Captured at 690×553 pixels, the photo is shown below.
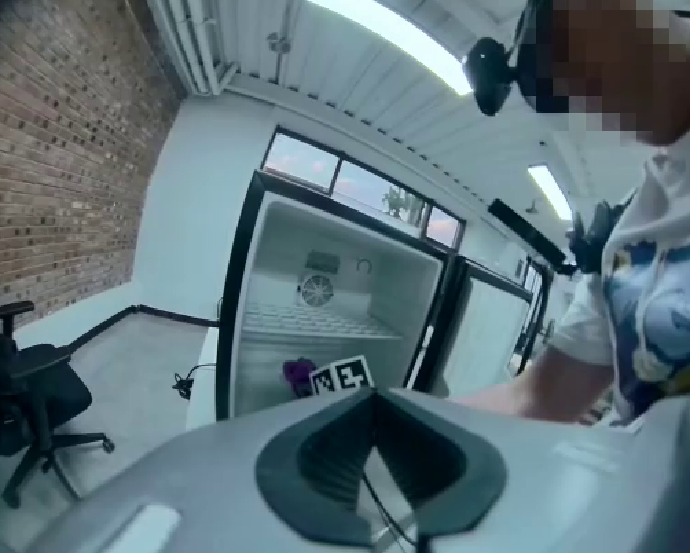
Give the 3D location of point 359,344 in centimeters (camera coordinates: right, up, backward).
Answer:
(4.0, -19.7, -58.0)

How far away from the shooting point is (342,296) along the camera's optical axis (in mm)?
530

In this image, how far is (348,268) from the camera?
1.725ft

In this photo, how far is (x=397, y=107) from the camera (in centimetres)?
173.4

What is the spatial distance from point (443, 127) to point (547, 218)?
2351mm

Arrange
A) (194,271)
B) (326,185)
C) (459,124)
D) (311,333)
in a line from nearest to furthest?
(311,333)
(459,124)
(194,271)
(326,185)

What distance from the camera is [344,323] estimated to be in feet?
1.456

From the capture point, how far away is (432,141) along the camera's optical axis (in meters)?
2.052

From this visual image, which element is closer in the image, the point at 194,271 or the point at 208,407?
the point at 208,407

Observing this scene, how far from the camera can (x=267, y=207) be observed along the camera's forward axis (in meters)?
0.243

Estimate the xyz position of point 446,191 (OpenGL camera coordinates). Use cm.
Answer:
(147.8, 128.8, -276.8)

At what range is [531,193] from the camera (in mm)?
2060

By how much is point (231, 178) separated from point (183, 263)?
104.5 cm

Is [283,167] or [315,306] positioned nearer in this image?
[315,306]

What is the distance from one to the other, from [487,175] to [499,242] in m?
1.711

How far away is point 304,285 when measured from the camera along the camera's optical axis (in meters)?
0.482

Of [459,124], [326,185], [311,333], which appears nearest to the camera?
[311,333]

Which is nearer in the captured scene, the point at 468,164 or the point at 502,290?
the point at 502,290

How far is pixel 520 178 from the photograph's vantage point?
191.7 centimetres

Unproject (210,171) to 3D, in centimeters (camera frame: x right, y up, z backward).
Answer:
(-143.5, 111.8, -192.4)

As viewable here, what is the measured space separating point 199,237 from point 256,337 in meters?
2.149

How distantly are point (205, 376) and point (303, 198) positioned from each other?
511mm

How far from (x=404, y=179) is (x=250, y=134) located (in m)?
2.058
